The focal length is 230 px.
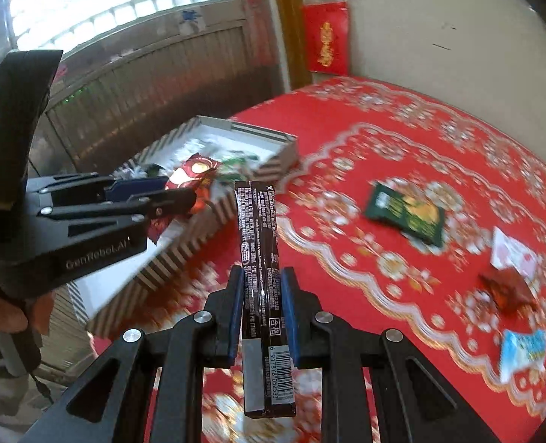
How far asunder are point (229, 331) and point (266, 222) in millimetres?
73

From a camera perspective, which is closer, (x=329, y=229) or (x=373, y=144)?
(x=329, y=229)

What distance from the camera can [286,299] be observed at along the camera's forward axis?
0.317 ft

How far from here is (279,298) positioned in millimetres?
113

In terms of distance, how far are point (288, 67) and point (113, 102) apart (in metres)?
0.563

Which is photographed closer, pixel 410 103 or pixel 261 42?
pixel 410 103

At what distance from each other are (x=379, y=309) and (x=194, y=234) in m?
0.180

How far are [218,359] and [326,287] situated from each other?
5.43 inches

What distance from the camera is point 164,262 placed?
0.644 feet

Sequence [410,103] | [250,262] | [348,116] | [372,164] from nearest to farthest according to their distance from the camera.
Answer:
[250,262] < [372,164] < [348,116] < [410,103]

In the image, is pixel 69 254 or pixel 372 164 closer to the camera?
pixel 69 254

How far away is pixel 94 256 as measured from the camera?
0.249 ft

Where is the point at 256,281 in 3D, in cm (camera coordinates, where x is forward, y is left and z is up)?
(11.7, 0.8, -3.1)

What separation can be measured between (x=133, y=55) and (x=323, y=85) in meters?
0.491

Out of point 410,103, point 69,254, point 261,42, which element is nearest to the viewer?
point 69,254

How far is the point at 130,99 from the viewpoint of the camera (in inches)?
17.35

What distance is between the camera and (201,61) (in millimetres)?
507

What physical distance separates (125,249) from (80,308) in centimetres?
16.6

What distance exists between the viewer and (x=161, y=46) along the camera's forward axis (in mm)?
404

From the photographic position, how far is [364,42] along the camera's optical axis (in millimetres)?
491

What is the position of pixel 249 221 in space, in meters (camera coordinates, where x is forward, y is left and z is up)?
(0.135, 0.013, 0.000)

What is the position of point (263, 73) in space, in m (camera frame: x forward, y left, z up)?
(0.660, 0.028, 0.497)

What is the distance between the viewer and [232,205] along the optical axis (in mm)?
240
